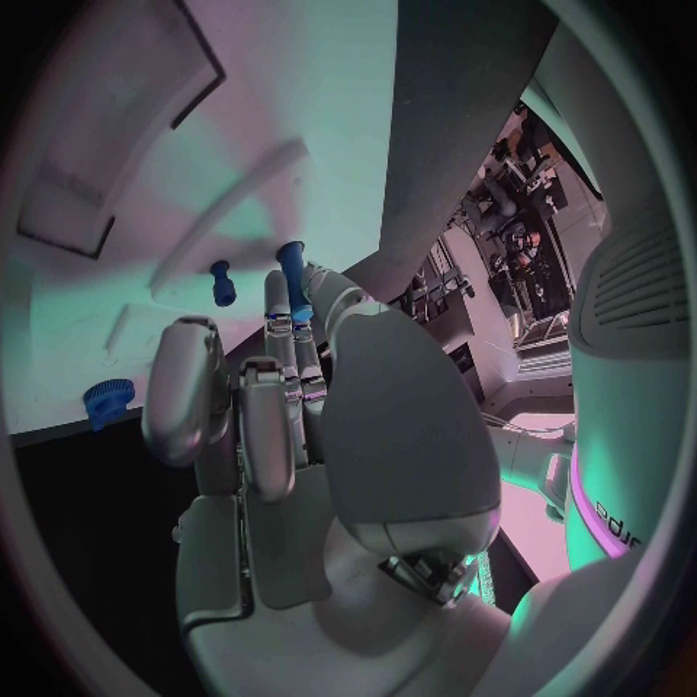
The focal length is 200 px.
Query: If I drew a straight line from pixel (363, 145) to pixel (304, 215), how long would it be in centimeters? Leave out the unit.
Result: 5.0
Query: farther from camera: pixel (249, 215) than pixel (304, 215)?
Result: nope
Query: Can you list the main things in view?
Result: A robot hand, small plastic parts, a pale work surface and a robot arm.
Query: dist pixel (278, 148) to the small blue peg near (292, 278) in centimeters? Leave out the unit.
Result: 7.0
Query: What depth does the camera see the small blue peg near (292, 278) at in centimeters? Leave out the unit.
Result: 12.8
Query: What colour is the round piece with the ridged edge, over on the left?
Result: The ridged round piece is blue.
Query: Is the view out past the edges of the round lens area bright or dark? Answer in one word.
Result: Dark
